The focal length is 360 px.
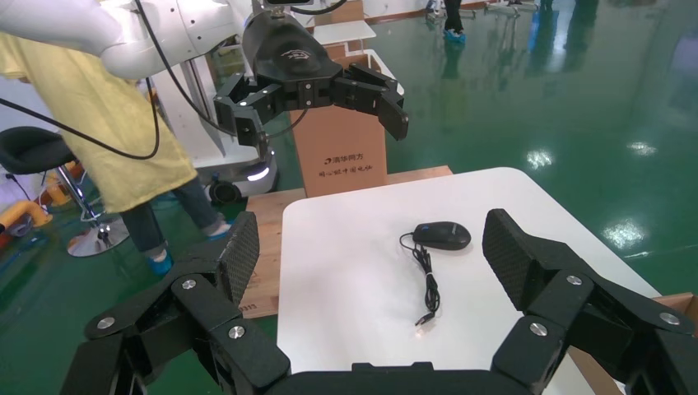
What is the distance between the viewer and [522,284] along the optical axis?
119 mm

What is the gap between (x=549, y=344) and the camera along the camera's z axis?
0.250 feet

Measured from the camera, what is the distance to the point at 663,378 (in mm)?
78

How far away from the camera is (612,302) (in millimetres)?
95

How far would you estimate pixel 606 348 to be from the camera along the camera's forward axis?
95 mm

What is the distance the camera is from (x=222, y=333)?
0.082 m

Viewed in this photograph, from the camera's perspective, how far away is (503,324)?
53.1 centimetres

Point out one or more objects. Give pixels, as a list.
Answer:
- tall carton (342, 151)
- black mouse (441, 235)

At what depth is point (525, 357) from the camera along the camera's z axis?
0.241ft
